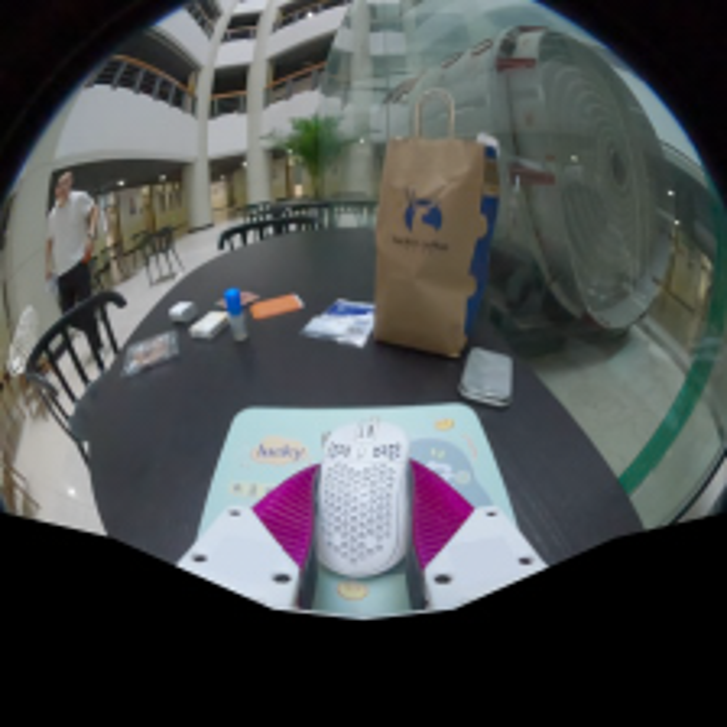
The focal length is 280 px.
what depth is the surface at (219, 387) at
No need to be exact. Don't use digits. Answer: Thirty-three centimetres.
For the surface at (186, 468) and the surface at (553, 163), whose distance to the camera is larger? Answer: The surface at (553, 163).
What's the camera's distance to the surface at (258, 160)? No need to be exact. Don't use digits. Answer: Five hundred forty-nine centimetres.
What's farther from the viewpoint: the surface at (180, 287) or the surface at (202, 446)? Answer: The surface at (180, 287).
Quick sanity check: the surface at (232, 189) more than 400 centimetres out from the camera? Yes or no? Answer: Yes.
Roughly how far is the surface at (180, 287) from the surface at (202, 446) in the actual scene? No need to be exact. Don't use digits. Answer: Sixty-four centimetres.
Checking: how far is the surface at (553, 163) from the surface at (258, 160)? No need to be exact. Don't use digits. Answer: Seven hundred thirty-three centimetres.
